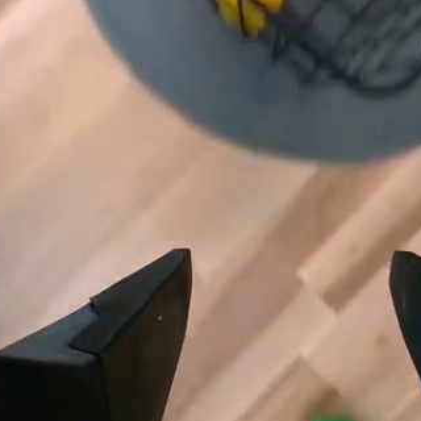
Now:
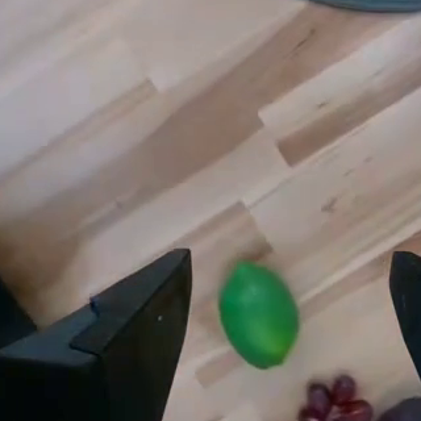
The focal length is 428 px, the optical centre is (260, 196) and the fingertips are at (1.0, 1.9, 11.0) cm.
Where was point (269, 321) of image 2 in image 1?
out of view
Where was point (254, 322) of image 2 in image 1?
out of view
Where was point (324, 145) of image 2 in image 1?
[363, 285]
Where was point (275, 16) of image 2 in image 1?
[292, 184]
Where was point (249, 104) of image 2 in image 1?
[287, 267]
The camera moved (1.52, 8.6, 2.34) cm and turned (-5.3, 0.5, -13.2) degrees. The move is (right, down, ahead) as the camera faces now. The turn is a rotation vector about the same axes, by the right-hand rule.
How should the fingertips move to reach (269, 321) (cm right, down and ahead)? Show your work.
Same point in image 1: out of view, so can't triangulate
Depth by eye ~ 26.3 cm
Right of the camera = (x - centre x) * depth / focal length = (269 - 260) * 26.3 / 428 = 0.6 cm
Down from the camera = (y - centre y) * depth / focal length = (321 - 196) * 26.3 / 428 = 7.7 cm
From the fingertips = (right, down, depth) - fingertips = (0.6, 7.7, 26.3) - (1.0, 1.9, 11.0) = (-0.4, 5.8, 15.3) cm
Between the fingers? no
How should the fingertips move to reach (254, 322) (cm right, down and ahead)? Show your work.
Same point in image 1: out of view, so can't triangulate
Depth by eye ~ 26.2 cm
Right of the camera = (x - centre x) * depth / focal length = (254 - 260) * 26.2 / 428 = -0.4 cm
Down from the camera = (y - centre y) * depth / focal length = (322 - 196) * 26.2 / 428 = 7.7 cm
From the fingertips = (right, down, depth) - fingertips = (-0.4, 7.7, 26.2) - (1.0, 1.9, 11.0) = (-1.4, 5.8, 15.2) cm
Between the fingers? no
